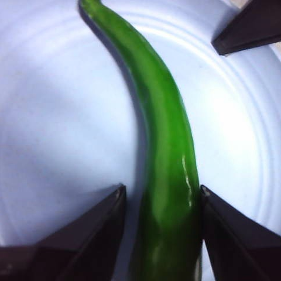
Input: vertical offset of the plate @ <42, 117> from the tool axis in the tool frame?
Output: You need 4 cm up.
Input: With respect to the gripper, is the plate @ <42, 117> located on the left or on the right?
Output: Left, as far as I can tell.
Input: So how far away from us is the pepper @ <167, 147> in this picture?
Output: About 13 cm from the camera.
